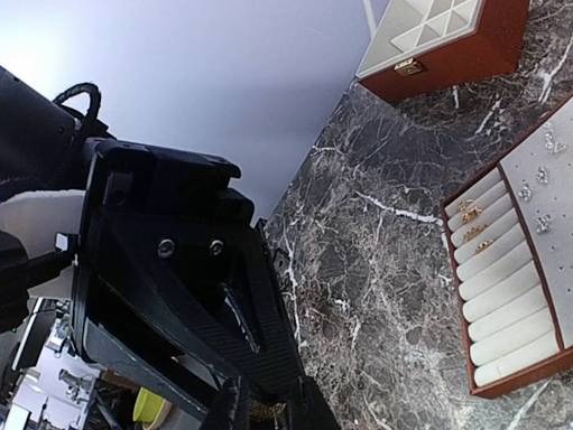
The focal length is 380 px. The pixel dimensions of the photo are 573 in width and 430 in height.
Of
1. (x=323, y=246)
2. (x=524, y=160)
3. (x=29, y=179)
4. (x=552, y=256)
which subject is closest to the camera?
(x=29, y=179)

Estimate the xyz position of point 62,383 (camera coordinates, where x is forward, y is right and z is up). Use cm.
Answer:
(326.4, -230.1, -178.9)

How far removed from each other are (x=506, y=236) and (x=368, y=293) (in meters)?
0.17

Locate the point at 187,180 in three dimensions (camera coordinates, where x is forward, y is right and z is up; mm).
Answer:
(148, -39, 13)

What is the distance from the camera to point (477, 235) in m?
0.24

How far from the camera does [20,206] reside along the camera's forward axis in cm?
12.0

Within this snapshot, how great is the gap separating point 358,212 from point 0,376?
6.75 metres

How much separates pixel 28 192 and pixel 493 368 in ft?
0.81

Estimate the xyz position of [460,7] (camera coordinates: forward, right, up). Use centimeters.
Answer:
(35.8, 19.9, 23.0)

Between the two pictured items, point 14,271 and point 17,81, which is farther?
point 17,81

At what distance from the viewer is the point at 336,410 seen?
319 mm

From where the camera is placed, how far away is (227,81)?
27.84 inches

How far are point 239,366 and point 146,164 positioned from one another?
0.08m

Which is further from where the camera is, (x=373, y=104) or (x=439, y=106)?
(x=373, y=104)

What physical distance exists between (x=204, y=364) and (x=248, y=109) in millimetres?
678

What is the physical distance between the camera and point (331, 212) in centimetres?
52.6

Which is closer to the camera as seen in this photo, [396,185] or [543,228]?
[543,228]

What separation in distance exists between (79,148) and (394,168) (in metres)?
0.34

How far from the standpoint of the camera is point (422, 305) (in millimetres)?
294

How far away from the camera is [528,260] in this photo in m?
0.20

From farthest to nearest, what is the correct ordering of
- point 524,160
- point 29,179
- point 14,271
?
point 524,160 → point 29,179 → point 14,271

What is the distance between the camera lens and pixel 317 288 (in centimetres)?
46.1

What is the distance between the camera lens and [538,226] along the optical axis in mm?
197
